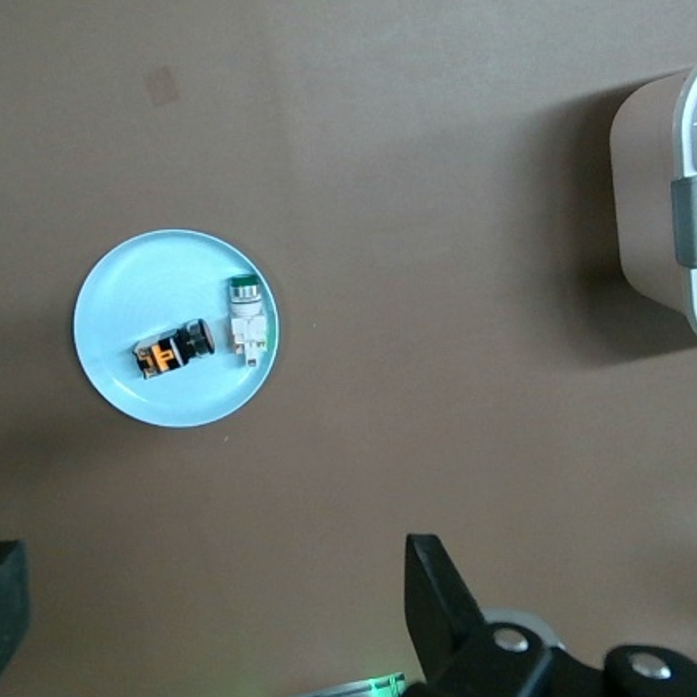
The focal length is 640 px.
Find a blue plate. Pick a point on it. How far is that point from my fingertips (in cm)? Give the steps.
Where the fingertips would meet: pixel (221, 550), depth ≈ 16.4 cm
Blue plate: pixel (159, 281), depth ≈ 58.6 cm
Forward = object depth − fingertip depth = 58.6 − 16.4 = 42.2 cm
Right of the fingertips ≈ -8.3 cm
Down from the fingertips ≈ -8.7 cm
Total distance = √(forward² + right² + down²) = √(42.2² + (-8.3)² + (-8.7)²) = 43.9 cm
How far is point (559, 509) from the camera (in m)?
0.654
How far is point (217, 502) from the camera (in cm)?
64.0
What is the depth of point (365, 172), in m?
0.574
